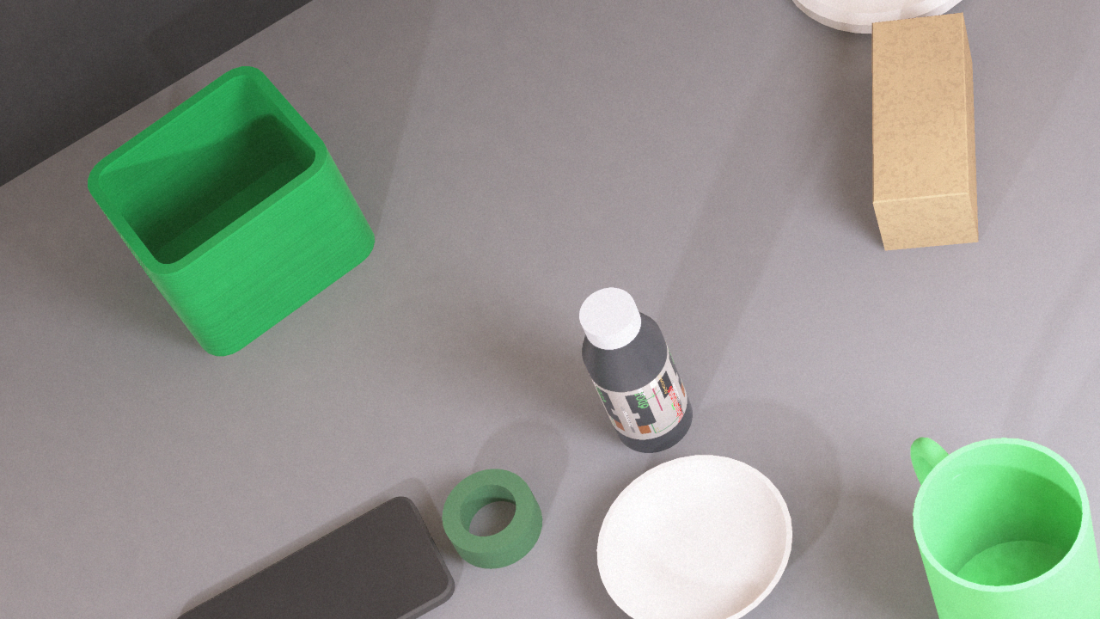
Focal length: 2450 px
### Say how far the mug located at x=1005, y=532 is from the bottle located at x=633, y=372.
21 cm.

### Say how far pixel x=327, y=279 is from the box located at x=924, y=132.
37 cm.

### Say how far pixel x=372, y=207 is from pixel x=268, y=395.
14 cm.

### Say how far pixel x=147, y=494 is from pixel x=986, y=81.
54 cm.

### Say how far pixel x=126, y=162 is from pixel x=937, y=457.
54 cm.

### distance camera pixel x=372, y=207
149 cm.

